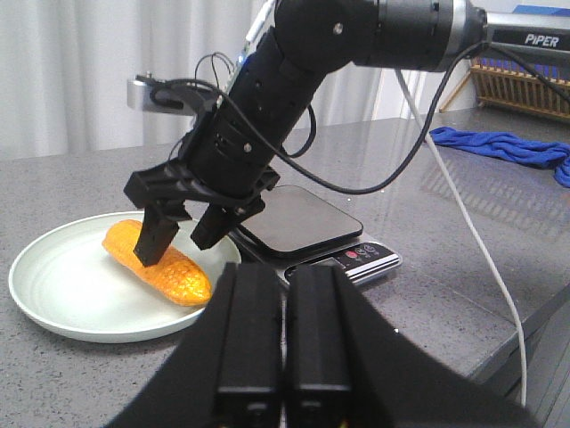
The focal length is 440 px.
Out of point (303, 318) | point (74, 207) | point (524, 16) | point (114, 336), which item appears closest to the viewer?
point (303, 318)

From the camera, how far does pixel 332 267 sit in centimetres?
11.4

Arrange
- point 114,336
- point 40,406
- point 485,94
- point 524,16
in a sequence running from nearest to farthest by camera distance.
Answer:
point 40,406
point 114,336
point 524,16
point 485,94

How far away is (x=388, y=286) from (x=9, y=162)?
574 millimetres

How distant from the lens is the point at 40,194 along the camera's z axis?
22.35 inches

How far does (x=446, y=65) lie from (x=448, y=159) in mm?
595

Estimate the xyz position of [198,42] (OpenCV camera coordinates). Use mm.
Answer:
(-153, -265, 767)

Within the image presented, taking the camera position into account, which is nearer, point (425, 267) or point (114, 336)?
point (114, 336)

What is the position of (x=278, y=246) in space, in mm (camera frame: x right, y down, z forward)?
(-7, 53, 439)

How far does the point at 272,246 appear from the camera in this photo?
43.8 centimetres

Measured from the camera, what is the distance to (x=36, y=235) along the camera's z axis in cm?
47.6

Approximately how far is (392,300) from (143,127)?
1.795ft

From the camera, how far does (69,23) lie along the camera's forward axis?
2.186ft

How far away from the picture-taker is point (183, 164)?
1.124ft

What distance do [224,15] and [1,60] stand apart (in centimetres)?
35.8

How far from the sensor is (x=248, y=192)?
14.29 inches

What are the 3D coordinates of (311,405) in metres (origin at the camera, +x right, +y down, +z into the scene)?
(0.004, 0.037, 0.076)

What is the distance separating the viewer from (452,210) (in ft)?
2.123

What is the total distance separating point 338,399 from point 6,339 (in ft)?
1.139

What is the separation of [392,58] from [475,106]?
1.287 metres

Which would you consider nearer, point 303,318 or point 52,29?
point 303,318

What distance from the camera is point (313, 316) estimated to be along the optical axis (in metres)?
0.093

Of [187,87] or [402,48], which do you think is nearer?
[402,48]
